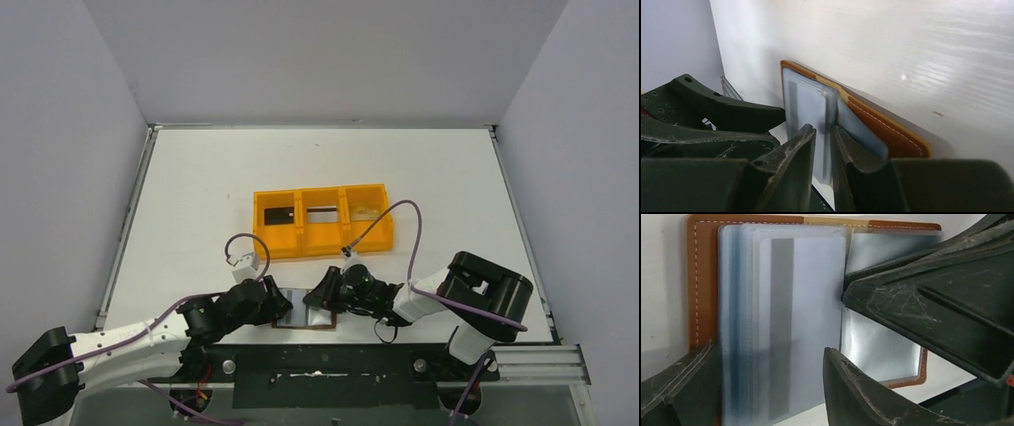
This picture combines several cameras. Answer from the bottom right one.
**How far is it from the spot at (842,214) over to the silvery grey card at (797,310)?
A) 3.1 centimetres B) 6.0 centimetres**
B) 6.0 centimetres

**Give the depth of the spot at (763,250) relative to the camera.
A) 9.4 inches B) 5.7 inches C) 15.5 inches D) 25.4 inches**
B) 5.7 inches

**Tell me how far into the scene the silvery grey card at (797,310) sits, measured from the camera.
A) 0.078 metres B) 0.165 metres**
B) 0.165 metres

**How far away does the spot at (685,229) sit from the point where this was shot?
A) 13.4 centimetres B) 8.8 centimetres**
A) 13.4 centimetres

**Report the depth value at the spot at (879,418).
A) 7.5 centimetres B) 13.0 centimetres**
A) 7.5 centimetres

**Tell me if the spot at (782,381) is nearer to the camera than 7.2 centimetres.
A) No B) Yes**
A) No

